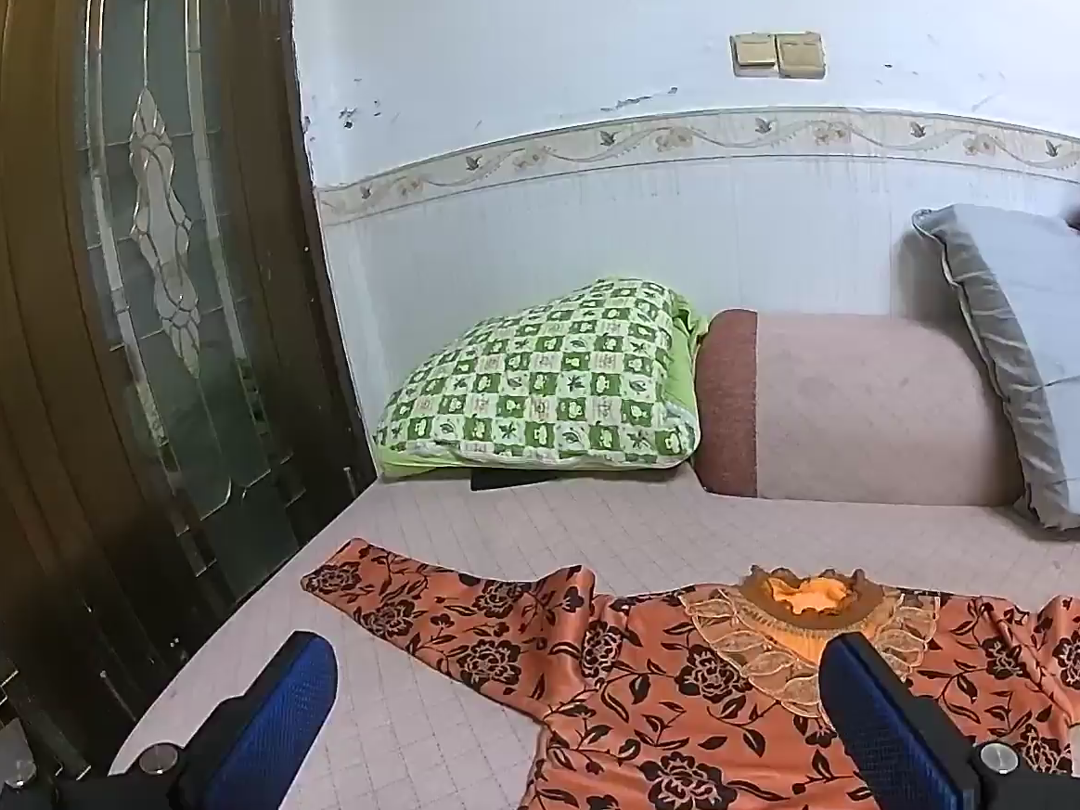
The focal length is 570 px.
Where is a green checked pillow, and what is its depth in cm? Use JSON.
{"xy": [550, 382], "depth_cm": 79.1}
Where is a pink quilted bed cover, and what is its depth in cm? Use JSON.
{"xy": [411, 726], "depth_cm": 43.3}
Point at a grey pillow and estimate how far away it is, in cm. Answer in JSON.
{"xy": [1051, 364], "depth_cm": 51.8}
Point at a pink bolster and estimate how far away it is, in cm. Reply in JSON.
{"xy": [847, 410], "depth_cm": 71.0}
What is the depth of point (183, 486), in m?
0.892
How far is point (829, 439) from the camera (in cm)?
71.8
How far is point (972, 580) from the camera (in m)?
0.508
